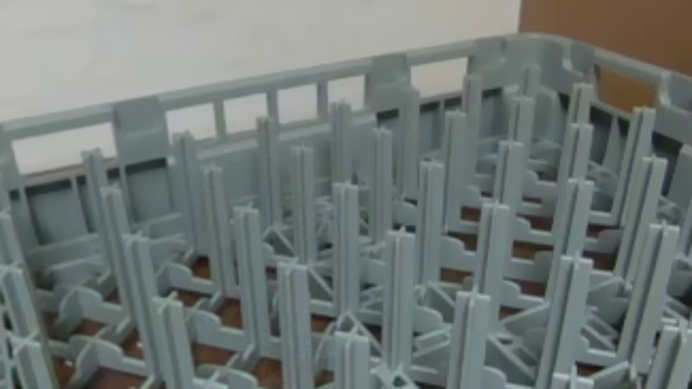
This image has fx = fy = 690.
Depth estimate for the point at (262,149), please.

454 millimetres

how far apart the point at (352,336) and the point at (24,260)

273 millimetres

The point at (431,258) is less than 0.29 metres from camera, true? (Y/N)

N

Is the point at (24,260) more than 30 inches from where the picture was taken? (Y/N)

N

